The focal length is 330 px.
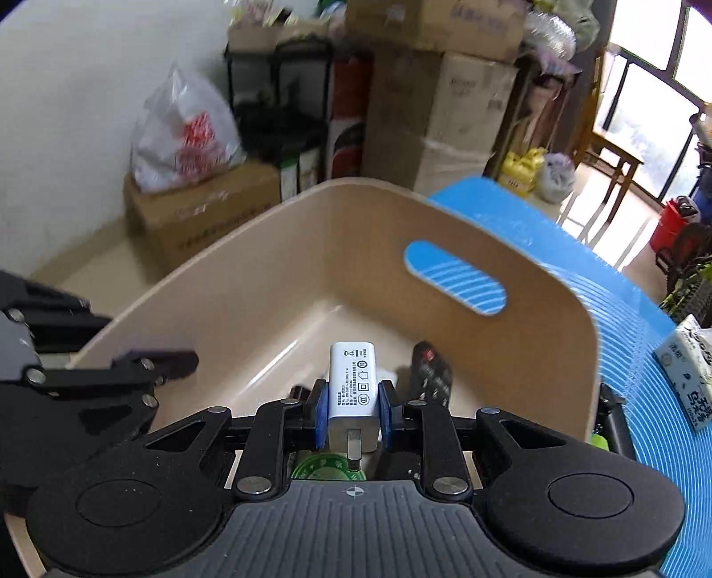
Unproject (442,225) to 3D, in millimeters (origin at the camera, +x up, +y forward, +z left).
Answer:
(60, 216, -59)

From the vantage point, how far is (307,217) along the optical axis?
215mm

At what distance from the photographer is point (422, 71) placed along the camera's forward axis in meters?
0.678

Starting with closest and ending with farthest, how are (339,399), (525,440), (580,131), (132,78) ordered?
(525,440) < (339,399) < (132,78) < (580,131)

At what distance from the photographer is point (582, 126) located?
1320 millimetres

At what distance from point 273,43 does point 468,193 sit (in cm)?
64.6

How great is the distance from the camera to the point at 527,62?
745mm

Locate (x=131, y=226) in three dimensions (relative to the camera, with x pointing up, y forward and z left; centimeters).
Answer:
(31.5, 97.3, 80.8)

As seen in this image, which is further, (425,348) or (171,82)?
(171,82)

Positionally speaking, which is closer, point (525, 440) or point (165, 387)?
point (525, 440)

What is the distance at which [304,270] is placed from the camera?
0.815 feet

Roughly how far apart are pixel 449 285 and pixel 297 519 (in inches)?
12.39

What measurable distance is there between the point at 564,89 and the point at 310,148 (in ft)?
4.610

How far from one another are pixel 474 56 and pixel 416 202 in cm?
81.4

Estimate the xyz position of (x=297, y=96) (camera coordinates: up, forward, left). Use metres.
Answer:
(0.735, 0.940, 0.196)

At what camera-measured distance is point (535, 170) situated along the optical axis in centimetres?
122.6

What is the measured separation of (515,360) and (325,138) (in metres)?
0.977

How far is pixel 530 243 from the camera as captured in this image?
406 mm

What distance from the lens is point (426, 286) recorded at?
25.2 centimetres

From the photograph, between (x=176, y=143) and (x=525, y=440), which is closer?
(x=525, y=440)

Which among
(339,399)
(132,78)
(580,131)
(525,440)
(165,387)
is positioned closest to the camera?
(525,440)

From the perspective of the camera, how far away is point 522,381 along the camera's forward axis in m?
0.222

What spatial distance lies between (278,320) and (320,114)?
35.73 inches
